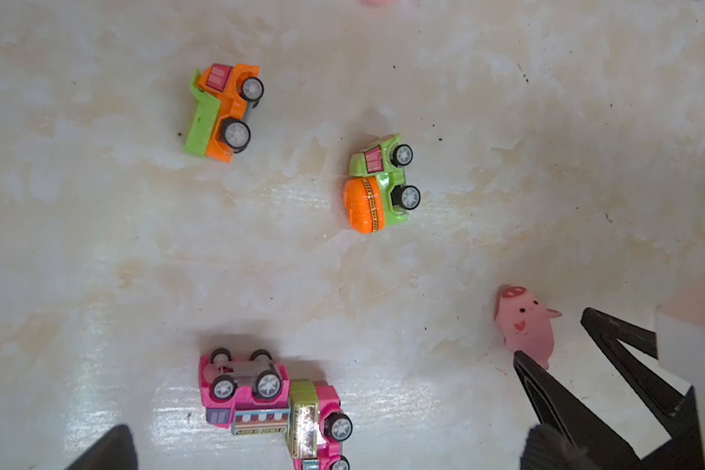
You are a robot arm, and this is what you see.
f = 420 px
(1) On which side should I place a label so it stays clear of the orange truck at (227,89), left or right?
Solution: right
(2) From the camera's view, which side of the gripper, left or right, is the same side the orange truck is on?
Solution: left
